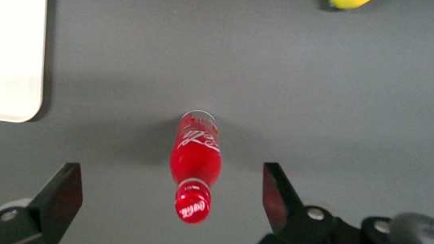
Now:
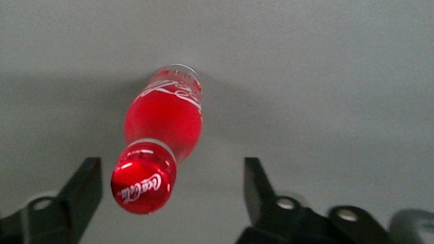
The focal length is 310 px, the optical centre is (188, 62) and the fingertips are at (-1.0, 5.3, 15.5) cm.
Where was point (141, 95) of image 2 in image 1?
[182, 143]
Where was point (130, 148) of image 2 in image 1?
[182, 185]
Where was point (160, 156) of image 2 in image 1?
[204, 192]
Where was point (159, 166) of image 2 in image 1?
[202, 195]
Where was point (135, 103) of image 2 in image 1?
[179, 150]
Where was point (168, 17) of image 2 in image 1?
[192, 75]
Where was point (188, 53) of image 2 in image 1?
[206, 102]
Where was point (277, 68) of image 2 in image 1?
[274, 116]
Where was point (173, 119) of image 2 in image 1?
[206, 163]
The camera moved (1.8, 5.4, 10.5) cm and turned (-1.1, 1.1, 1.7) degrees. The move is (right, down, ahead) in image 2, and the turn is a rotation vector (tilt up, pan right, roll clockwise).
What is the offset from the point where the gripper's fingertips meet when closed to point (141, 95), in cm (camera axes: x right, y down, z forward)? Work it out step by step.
Match in image 1: (182, 143)
Lens distortion: small
Corrected for the turn = (182, 143) rotated by (1.1, -1.1, -1.7) degrees = (178, 137)
Shift in y = 137 - 95 = 42 px
Pixels from centre = 137 - 62 = 75 px
Depth = (focal length * move down - pixels from centre * move ahead) / shift = (310 * 5.4 - 75 * 10.5) / 42 = (1674 - 787.5) / 42 = 886.5 / 42 = 21.1 cm
Right of the camera = (x - centre x) * depth / focal length = (141 - 188) * 21.1 / 310 = -3.2 cm
Down from the camera = (y - centre y) * depth / focal length = (95 - 62) * 21.1 / 310 = 2.2 cm
Offset = (right, down, depth) - fingertips = (-3.2, 2.2, 21.1) - (-1.0, 5.3, 15.5) = (-2.2, -3.1, 5.6) cm
Would closing now pinch that exact spot? no
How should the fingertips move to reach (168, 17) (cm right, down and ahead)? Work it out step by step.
Match in image 1: (192, 75)
Lens distortion: small
Corrected for the turn = (192, 75) rotated by (1.1, -1.1, -1.7) degrees = (186, 69)
Shift in y = 69 - 17 = 52 px
Pixels from centre = 69 - 62 = 7 px
Depth = (focal length * move down - pixels from centre * move ahead) / shift = (310 * 5.4 - 7 * 10.5) / 52 = (1674 - 73.5) / 52 = 1600.5 / 52 = 30.8 cm
Right of the camera = (x - centre x) * depth / focal length = (168 - 188) * 30.8 / 310 = -2.0 cm
Down from the camera = (y - centre y) * depth / focal length = (17 - 62) * 30.8 / 310 = -4.5 cm
Offset = (right, down, depth) - fingertips = (-2.0, -4.5, 30.8) - (-1.0, 5.3, 15.5) = (-1.0, -9.8, 15.3) cm
Would closing now pinch that exact spot? no
